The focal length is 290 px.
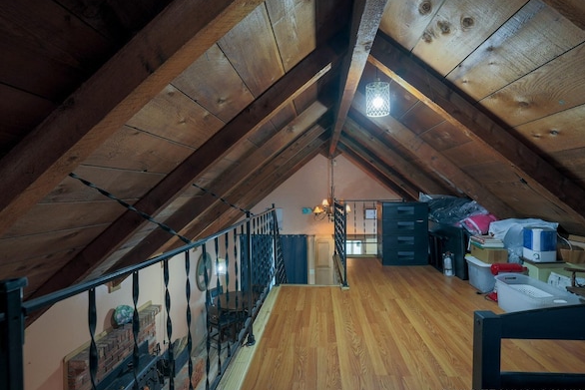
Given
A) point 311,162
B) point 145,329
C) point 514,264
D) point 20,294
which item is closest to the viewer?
point 20,294

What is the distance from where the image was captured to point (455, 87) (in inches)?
72.8

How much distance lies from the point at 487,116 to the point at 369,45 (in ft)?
3.20

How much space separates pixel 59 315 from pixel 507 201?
4.31 m

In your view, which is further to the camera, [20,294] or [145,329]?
[145,329]

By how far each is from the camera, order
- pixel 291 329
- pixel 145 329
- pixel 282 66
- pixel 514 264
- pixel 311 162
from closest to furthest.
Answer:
1. pixel 282 66
2. pixel 291 329
3. pixel 514 264
4. pixel 145 329
5. pixel 311 162

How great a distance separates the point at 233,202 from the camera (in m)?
4.06

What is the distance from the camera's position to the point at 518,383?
833 millimetres

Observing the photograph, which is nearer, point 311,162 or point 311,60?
point 311,60

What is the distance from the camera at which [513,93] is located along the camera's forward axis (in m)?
1.55

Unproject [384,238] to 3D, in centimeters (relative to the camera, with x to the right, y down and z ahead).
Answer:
(129, 61, 402)

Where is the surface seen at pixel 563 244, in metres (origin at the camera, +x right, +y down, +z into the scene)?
(2.51, 0.46, 2.61)

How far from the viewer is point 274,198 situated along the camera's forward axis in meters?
6.71

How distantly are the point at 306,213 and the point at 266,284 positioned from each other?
385 cm

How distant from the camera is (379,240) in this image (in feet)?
14.0

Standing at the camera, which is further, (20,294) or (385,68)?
(385,68)

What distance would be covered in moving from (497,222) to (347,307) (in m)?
1.82

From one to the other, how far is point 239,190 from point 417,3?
2938 millimetres

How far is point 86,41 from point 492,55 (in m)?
1.73

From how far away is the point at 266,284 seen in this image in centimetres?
282

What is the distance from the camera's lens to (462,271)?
10.9 feet

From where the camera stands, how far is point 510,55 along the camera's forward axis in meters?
1.36

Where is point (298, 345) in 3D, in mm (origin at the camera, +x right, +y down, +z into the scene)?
(49, 1045, 2030)
